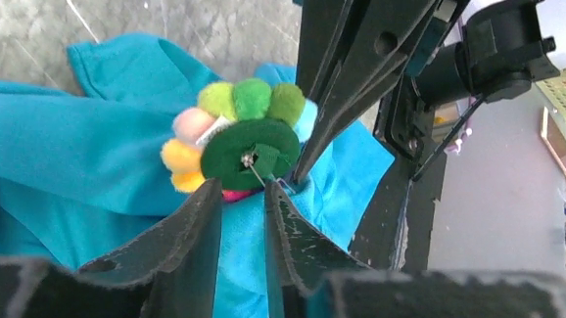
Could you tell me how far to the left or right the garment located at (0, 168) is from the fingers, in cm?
Left 10.9 cm.
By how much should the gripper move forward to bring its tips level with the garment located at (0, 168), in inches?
1.0 in.
